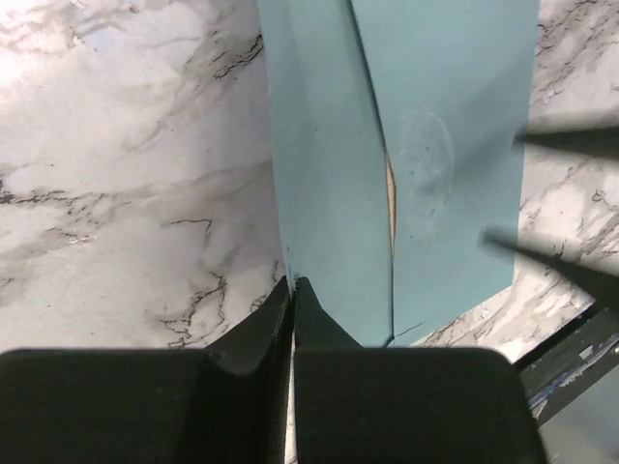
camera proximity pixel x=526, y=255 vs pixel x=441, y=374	pixel x=441, y=374
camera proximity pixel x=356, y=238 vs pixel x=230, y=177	pixel x=230, y=177
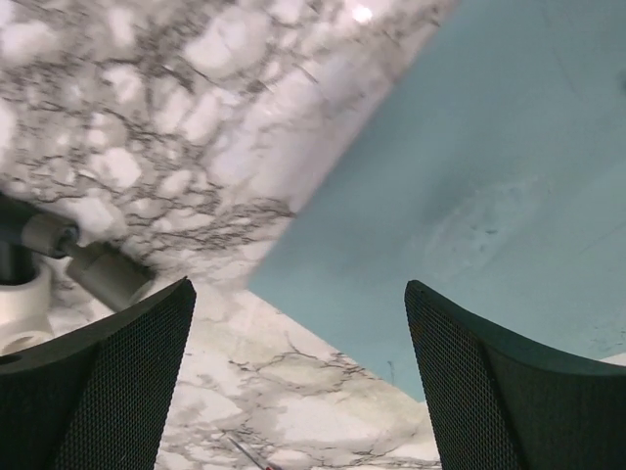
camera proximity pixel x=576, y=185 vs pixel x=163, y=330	pixel x=163, y=330
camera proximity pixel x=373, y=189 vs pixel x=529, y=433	pixel x=529, y=433
